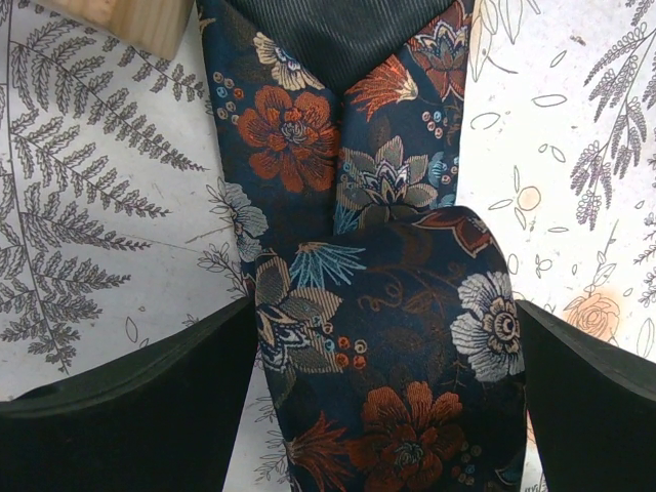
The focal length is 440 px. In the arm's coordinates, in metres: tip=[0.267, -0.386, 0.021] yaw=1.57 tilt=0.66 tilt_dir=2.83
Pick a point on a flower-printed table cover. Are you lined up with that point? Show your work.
Flower-printed table cover: pixel (101, 215)
Where the gripper would land if lowered straight down: (386, 306)
Error right in the image ~ -0.087 m
Error up in the image ~ 0.033 m
Image right, in the arm's axes = (cos(yaw), sin(yaw)) = (cos(1.57), sin(1.57)) = (0.001, 1.000)
Image up, in the arm's axes = (-sin(yaw), cos(yaw)) = (-1.000, 0.001)
Move = error right * image right + error up * image up = -0.087 * (0.001, 1.000) + 0.033 * (-1.000, 0.001) = (-0.033, -0.087) m
New position = tip + move = (0.267, -0.386) + (-0.033, -0.087) = (0.234, -0.473) m
Distance to move = sqrt((-0.033)**2 + (-0.087)**2) = 0.093 m
Lined up (within 0.02 m)? 0.093 >= 0.02, so no
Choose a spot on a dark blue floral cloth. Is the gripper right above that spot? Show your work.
Dark blue floral cloth: pixel (376, 276)
Where the gripper would land if lowered straight down: (386, 306)
Error right in the image ~ -0.012 m
Error up in the image ~ 0.025 m
Image right, in the arm's axes = (cos(yaw), sin(yaw)) = (cos(1.57), sin(1.57)) = (0.001, 1.000)
Image up, in the arm's axes = (-sin(yaw), cos(yaw)) = (-1.000, 0.001)
Move = error right * image right + error up * image up = -0.012 * (0.001, 1.000) + 0.025 * (-1.000, 0.001) = (-0.025, -0.012) m
New position = tip + move = (0.267, -0.386) + (-0.025, -0.012) = (0.242, -0.398) m
Distance to move = sqrt((-0.025)**2 + (-0.012)**2) = 0.028 m
Lined up (within 0.02 m)? 0.028 >= 0.02, so no
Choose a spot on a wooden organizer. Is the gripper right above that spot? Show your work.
Wooden organizer: pixel (147, 23)
Where the gripper would land if lowered straight down: (386, 306)
Error right in the image ~ -0.059 m
Error up in the image ~ 0.080 m
Image right, in the arm's axes = (cos(yaw), sin(yaw)) = (cos(1.57), sin(1.57)) = (0.001, 1.000)
Image up, in the arm's axes = (-sin(yaw), cos(yaw)) = (-1.000, 0.001)
Move = error right * image right + error up * image up = -0.059 * (0.001, 1.000) + 0.080 * (-1.000, 0.001) = (-0.080, -0.059) m
New position = tip + move = (0.267, -0.386) + (-0.080, -0.059) = (0.187, -0.445) m
Distance to move = sqrt((-0.080)**2 + (-0.059)**2) = 0.099 m
Lined up (within 0.02 m)? 0.099 >= 0.02, so no
